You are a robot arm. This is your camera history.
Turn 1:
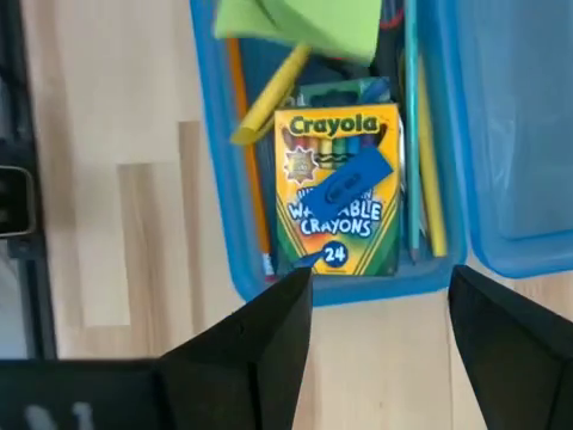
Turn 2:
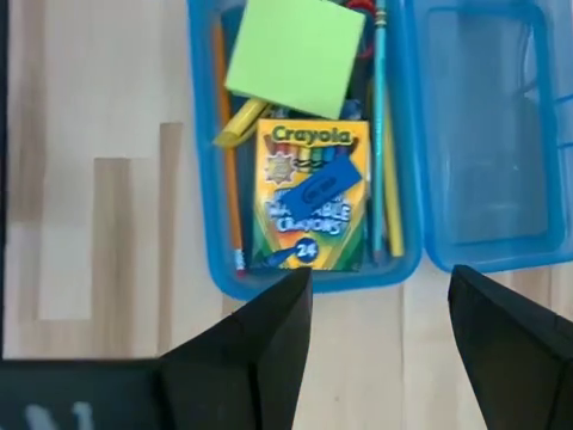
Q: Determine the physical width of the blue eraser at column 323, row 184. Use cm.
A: 1.9
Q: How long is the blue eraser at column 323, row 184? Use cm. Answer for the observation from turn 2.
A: 5.0
